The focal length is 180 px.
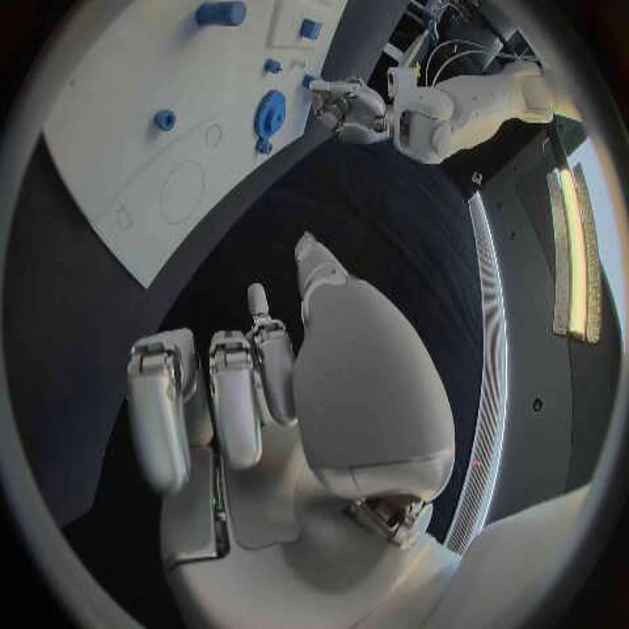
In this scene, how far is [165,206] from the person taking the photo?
0.137 meters

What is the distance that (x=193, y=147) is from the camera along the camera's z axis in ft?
0.413

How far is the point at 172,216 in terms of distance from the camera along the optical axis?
154 mm

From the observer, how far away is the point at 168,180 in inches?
4.79

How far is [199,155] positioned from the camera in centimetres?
14.1

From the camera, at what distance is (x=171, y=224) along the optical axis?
15.8 cm

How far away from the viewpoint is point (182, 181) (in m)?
0.140
